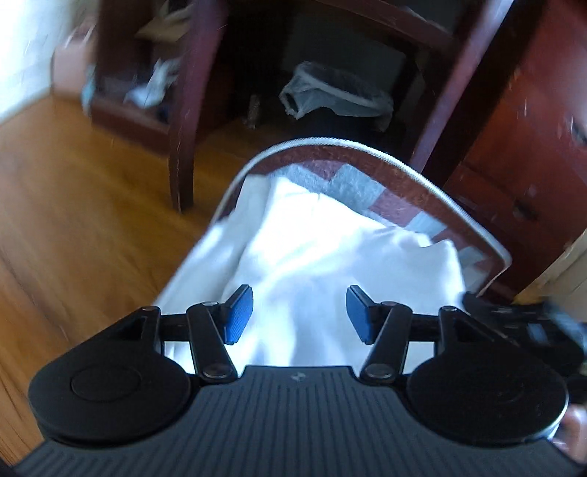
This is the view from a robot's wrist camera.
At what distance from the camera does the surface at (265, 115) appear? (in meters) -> About 0.768 meters.
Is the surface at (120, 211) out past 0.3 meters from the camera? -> Yes.
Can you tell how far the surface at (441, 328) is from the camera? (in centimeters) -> About 8.2 centimeters.
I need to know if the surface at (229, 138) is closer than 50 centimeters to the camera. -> No.
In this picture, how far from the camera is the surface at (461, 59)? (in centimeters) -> About 22.2 centimeters.
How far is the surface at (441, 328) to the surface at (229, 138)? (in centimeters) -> About 72.9 centimeters.
